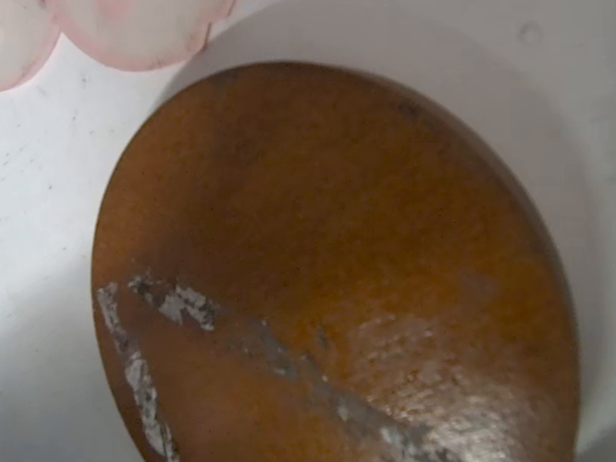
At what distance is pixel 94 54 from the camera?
0.416ft

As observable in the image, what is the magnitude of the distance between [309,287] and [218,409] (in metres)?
0.04

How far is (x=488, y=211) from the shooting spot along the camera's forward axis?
8.3 cm

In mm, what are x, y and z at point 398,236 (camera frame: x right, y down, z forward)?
(15, 1, 90)

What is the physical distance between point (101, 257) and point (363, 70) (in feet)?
0.25

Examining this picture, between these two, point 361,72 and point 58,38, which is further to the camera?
point 58,38

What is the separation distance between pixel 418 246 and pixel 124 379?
8.5 cm

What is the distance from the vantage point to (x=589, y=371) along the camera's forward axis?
91 mm

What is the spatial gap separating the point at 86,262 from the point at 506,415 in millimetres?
115

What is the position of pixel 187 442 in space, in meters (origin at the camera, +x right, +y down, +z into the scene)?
(-0.030, 0.048, 0.125)

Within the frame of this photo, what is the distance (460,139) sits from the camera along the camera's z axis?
8.3 centimetres

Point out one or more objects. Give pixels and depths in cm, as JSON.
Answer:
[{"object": "scuffed brown disc coaster", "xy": [318, 220], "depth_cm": 9.7}]

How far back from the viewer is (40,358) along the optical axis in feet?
0.55

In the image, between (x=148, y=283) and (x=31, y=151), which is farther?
(x=31, y=151)

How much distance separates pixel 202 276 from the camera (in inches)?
4.44

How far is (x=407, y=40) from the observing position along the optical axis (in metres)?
0.09

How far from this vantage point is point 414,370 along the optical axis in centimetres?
9.4

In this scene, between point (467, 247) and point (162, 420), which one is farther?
point (162, 420)
